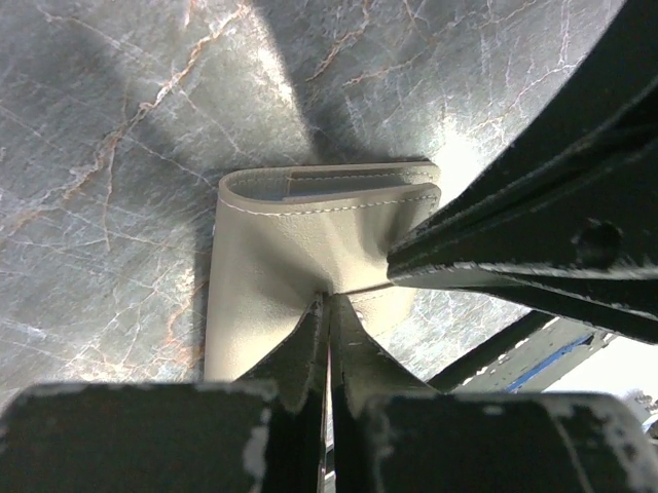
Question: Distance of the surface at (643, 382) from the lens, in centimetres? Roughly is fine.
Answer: I'd say 58 centimetres.

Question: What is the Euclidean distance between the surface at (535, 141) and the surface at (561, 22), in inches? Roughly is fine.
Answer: About 3 inches apart.

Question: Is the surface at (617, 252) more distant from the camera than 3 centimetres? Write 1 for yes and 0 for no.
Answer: 1

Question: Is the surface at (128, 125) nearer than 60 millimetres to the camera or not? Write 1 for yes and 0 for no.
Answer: 0

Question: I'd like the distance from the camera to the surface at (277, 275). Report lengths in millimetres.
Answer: That's 134 millimetres.

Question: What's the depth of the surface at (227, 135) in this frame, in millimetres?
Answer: The depth is 117 millimetres.

